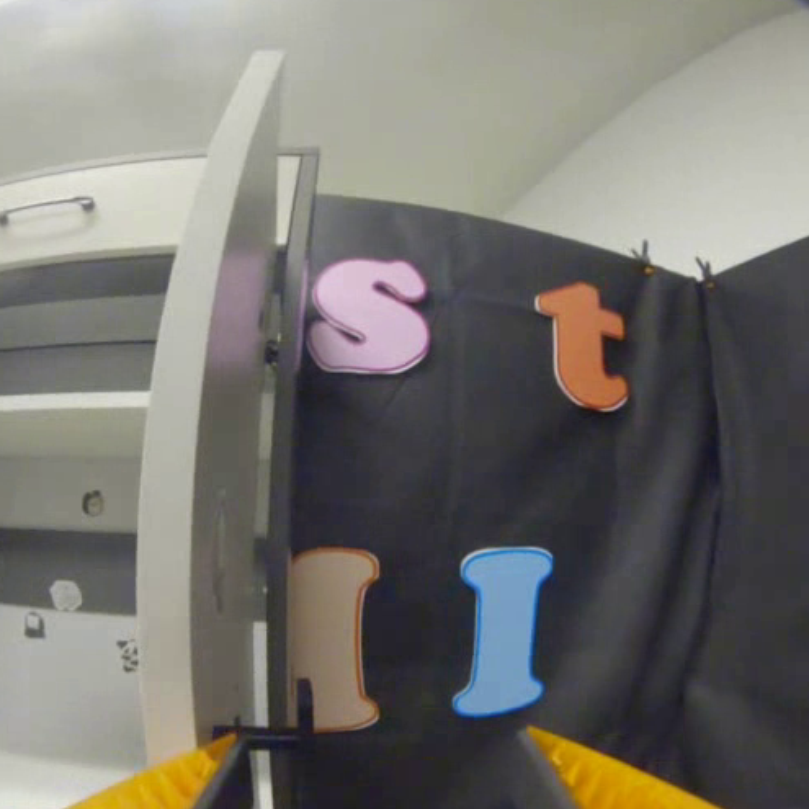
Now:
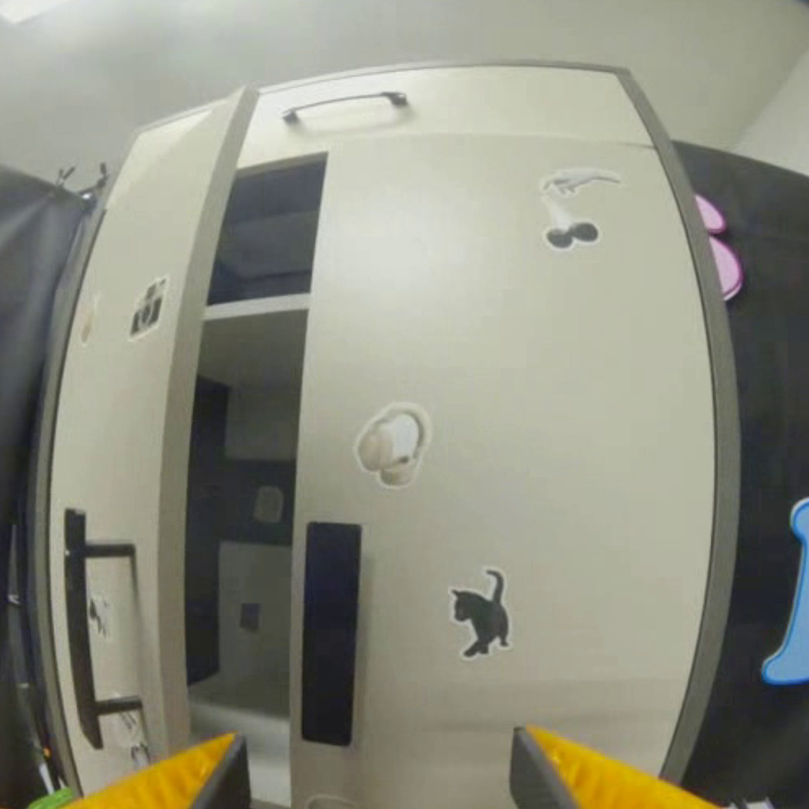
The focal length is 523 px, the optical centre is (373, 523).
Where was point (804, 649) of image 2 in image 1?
[495, 684]
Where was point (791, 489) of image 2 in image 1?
[459, 543]
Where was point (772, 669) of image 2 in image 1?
[463, 703]
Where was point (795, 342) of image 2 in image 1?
[476, 403]
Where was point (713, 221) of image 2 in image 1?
[414, 289]
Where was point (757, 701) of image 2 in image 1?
[453, 735]
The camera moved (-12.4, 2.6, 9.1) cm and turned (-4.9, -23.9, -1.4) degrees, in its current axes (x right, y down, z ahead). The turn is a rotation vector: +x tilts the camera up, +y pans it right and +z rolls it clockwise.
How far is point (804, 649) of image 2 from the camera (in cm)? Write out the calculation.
In image 1: (495, 684)
Lens distortion: too large to triangulate
Depth ≈ 49.2 cm
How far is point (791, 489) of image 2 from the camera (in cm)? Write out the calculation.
In image 1: (459, 543)
Lens distortion: too large to triangulate
Depth ≈ 49.1 cm
